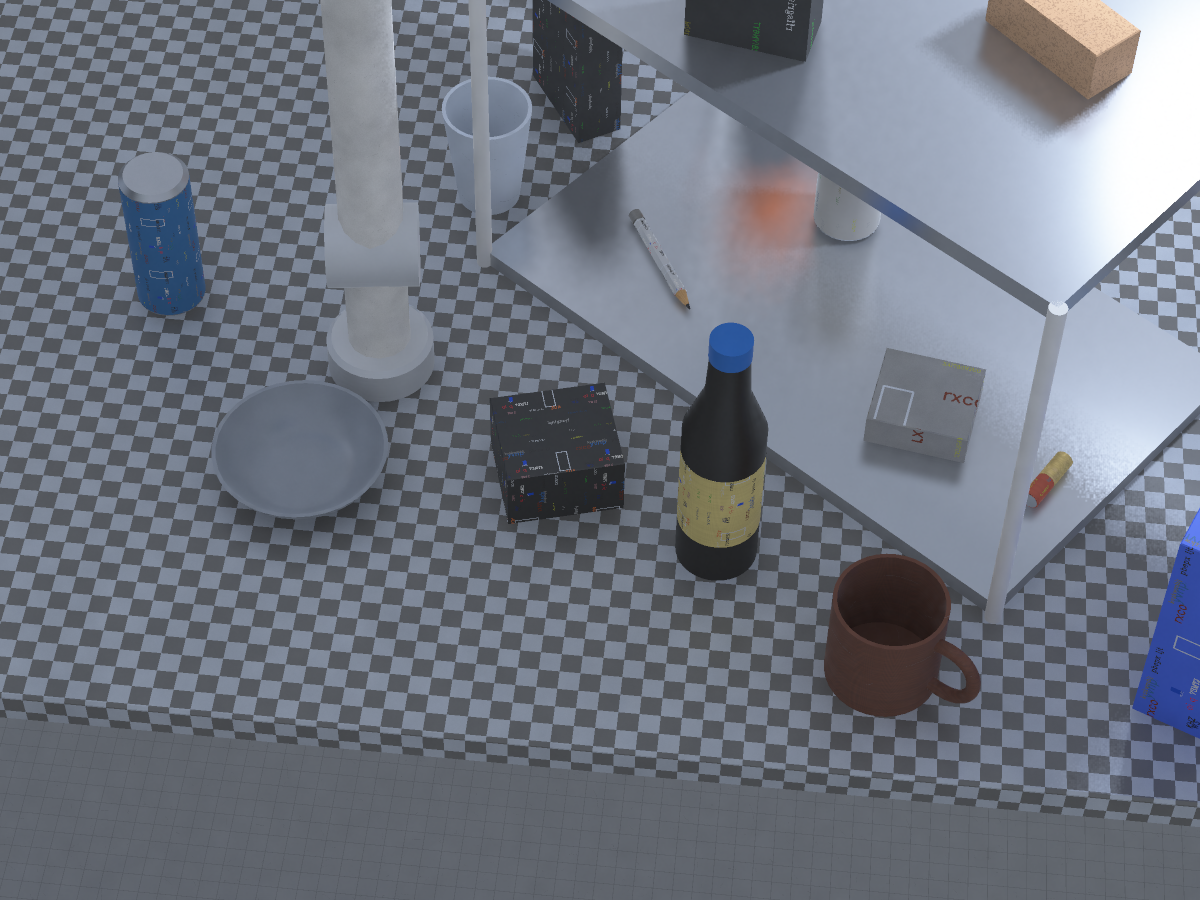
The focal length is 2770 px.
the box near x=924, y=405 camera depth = 2.06 m
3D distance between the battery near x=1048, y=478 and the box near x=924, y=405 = 0.11 m
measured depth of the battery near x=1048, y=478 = 2.03 m
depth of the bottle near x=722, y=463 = 1.90 m
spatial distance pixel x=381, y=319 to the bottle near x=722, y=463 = 0.31 m
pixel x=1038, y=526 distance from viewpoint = 2.02 m
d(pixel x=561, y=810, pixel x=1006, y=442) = 0.91 m
